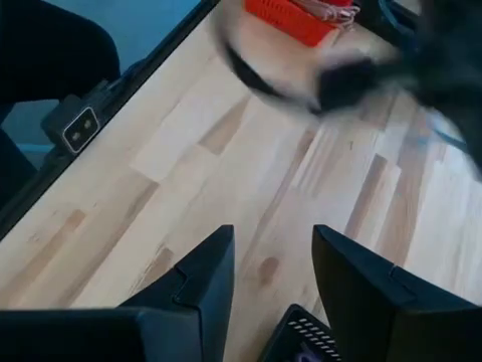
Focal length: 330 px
In the gripper's forward direction, the gap from the tips to the black basket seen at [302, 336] measures 163 mm.
The sideways and vertical offset from the gripper's axis to the black basket is 47 mm right and 214 mm down.
